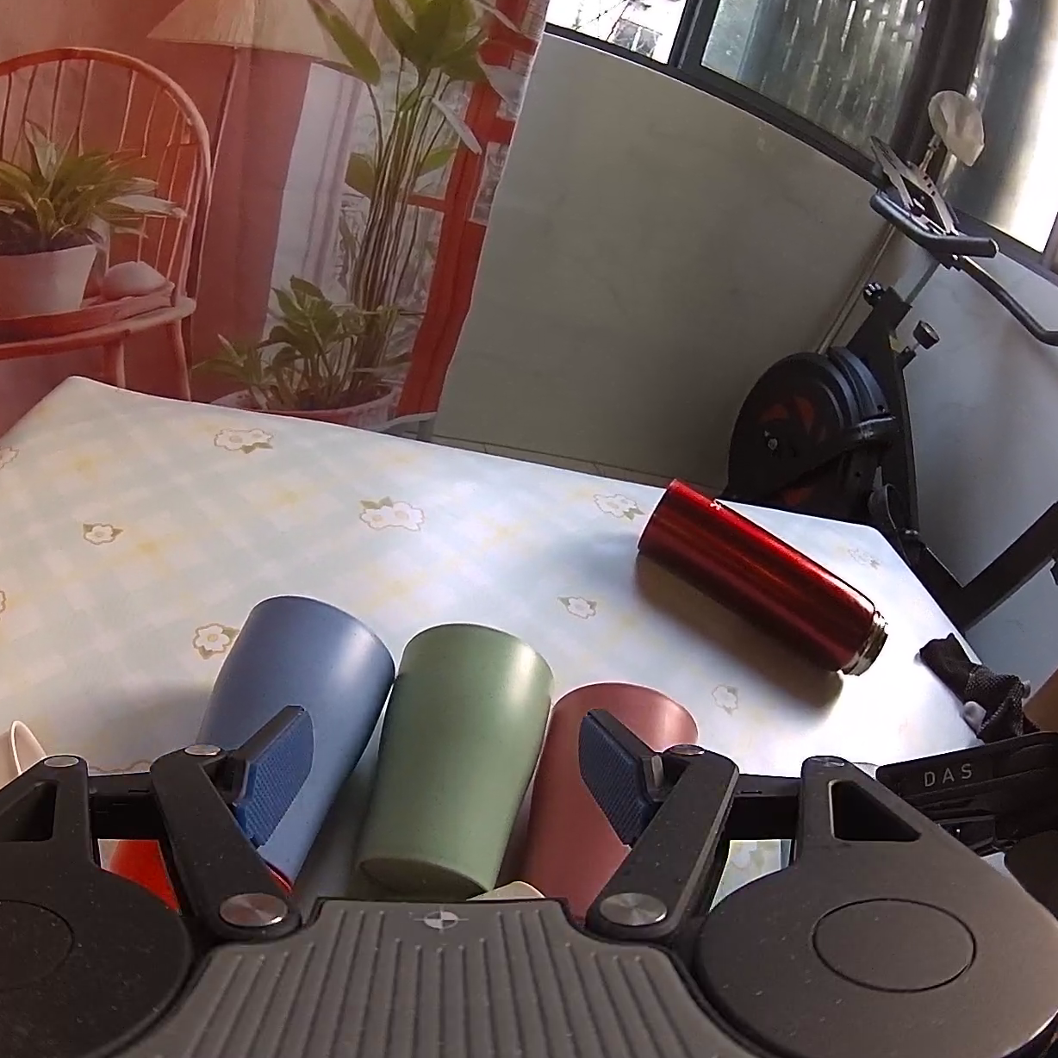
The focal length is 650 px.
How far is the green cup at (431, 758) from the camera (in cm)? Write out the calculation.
True size ≈ 6.1 cm
Endpoints: (379, 745), (527, 782)
Apparent size = √((527 − 379)² + (782 − 745)²) = 153 px
Depth = focal length × true size ÷ apparent size = 650 × 6.1 ÷ 153 = 25.9 cm
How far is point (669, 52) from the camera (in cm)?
105.1
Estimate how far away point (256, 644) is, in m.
0.249
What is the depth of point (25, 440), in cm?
41.2
